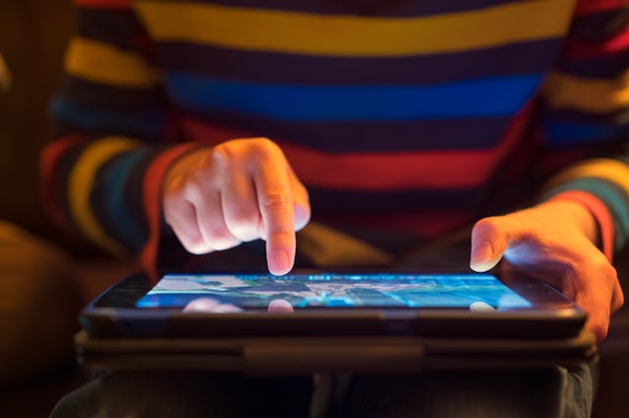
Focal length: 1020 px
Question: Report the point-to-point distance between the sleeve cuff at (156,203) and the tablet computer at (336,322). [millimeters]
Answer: approximately 239 millimeters

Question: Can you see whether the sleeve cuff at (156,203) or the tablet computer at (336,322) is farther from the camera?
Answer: the sleeve cuff

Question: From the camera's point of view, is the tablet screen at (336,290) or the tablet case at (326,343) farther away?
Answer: the tablet screen

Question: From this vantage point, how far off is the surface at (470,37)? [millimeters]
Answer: approximately 730 millimeters

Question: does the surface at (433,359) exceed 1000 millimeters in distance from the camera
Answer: no

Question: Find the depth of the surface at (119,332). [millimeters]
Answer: approximately 489 millimeters

